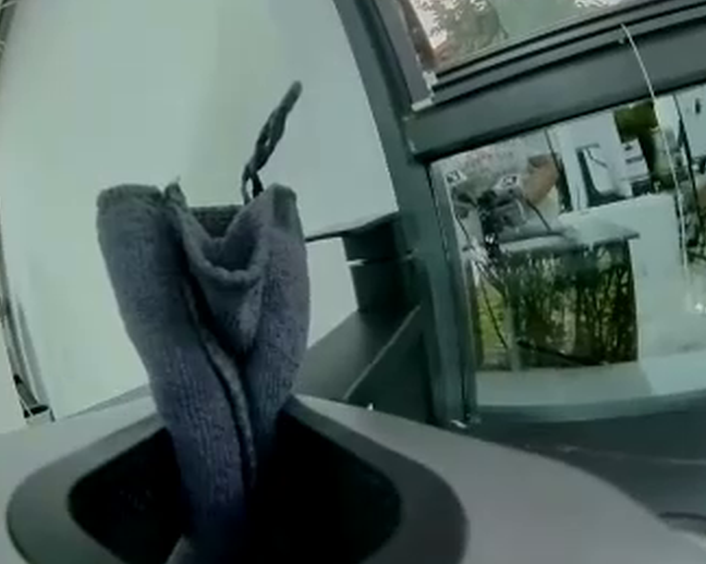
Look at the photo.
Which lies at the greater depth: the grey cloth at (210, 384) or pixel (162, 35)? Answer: pixel (162, 35)
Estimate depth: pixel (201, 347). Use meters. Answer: 0.077
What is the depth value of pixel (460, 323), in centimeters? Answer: 67.1
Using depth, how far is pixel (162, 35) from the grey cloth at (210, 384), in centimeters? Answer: 57.5
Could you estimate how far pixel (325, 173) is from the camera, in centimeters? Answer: 35.8
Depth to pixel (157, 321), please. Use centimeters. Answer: 7.1
